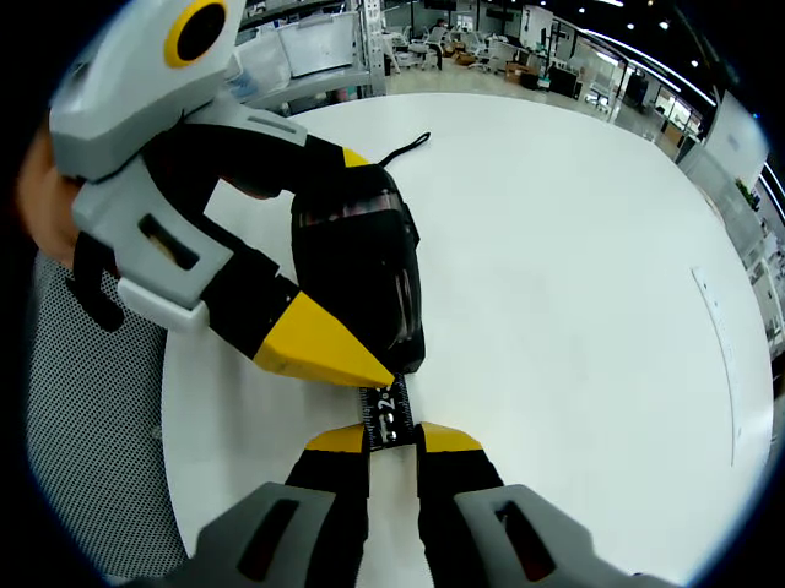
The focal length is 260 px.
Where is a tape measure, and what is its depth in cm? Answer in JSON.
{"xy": [358, 263], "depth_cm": 8.2}
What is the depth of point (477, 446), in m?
0.082
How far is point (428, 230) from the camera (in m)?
0.182
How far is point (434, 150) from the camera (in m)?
0.239
